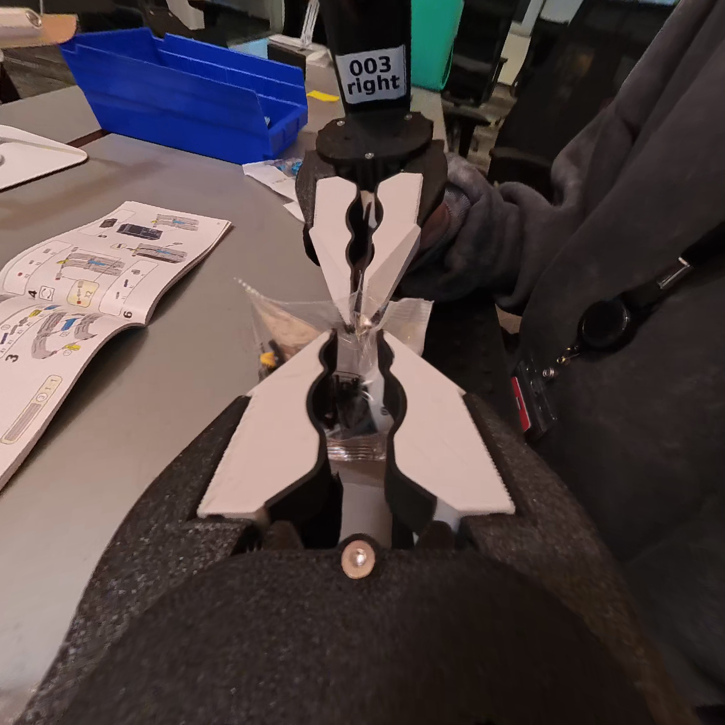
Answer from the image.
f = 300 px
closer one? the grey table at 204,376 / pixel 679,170 Pixel 679,170.
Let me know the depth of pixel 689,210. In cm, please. 17 cm.
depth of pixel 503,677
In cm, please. 4 cm.
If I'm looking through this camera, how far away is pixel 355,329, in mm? 144 mm.
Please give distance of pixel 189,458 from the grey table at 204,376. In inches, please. 8 in.
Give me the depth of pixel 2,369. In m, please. 0.21 m.
